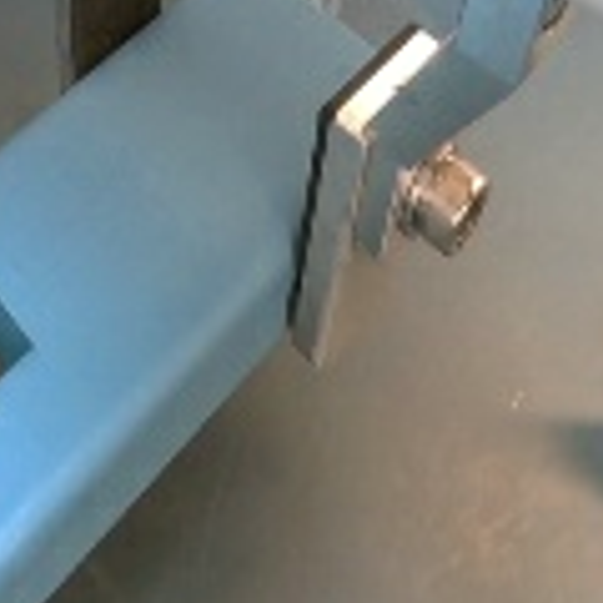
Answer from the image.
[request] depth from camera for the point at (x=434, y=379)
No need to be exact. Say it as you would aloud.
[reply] Nineteen centimetres
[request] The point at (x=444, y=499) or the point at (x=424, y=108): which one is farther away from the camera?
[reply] The point at (x=444, y=499)
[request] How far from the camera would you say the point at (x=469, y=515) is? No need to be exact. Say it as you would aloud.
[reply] Eighteen centimetres
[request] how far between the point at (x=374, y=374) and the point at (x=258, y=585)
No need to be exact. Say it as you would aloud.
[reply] Five centimetres
